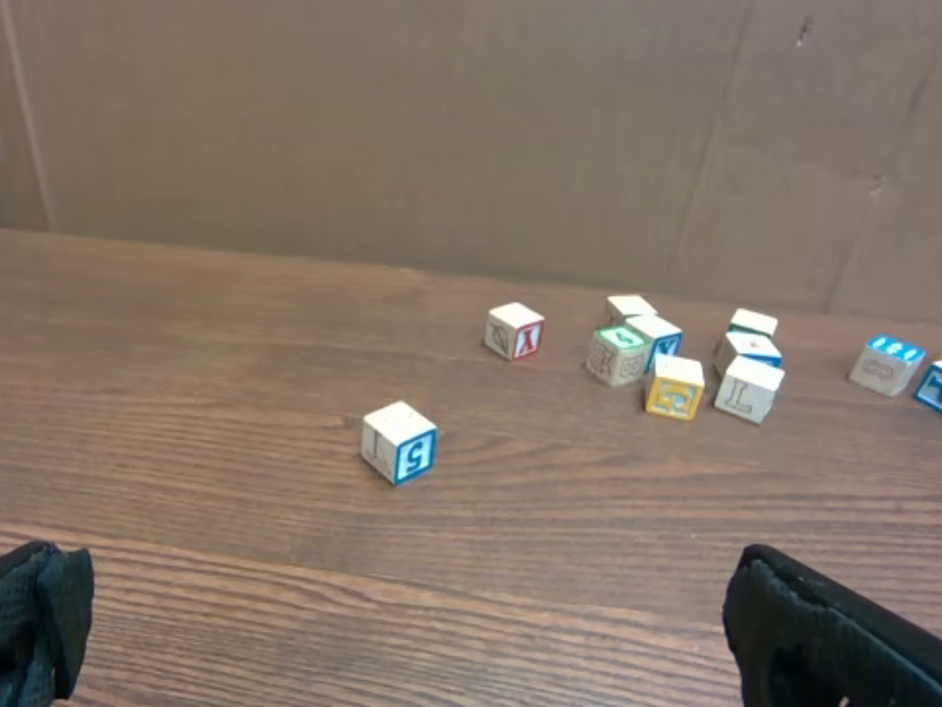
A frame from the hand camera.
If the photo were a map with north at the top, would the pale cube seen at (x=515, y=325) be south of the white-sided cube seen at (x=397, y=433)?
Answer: no
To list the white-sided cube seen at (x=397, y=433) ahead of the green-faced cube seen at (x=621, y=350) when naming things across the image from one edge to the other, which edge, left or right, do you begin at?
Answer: left
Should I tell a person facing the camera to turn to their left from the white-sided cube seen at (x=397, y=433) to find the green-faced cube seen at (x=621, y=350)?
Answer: yes
